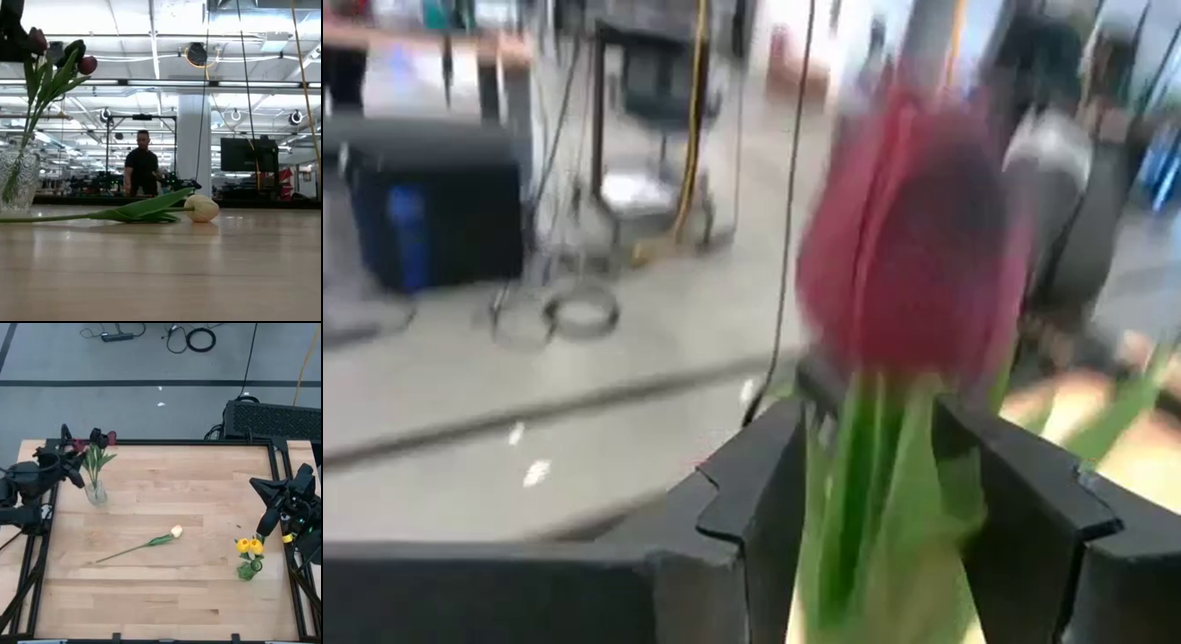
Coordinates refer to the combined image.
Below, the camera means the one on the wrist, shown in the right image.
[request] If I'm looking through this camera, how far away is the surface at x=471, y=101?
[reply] 8.5 ft
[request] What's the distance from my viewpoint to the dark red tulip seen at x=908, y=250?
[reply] 0.3 ft
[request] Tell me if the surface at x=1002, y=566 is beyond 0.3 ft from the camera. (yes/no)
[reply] no
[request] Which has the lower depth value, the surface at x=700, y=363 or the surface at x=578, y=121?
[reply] the surface at x=700, y=363
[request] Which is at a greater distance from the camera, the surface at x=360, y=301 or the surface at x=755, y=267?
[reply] the surface at x=755, y=267
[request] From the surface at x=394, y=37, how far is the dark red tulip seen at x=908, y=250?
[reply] 7.8 ft
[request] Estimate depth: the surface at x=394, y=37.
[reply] 6.5 ft
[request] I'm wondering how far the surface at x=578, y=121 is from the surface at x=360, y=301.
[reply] 5.3 ft
